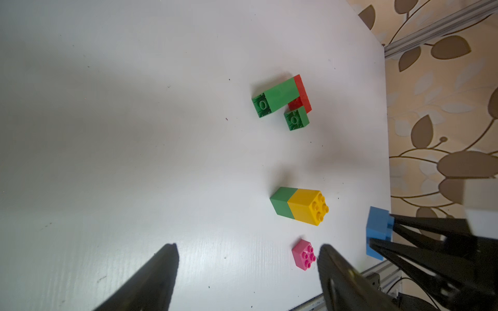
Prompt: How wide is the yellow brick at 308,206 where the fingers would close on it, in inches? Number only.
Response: 2.2

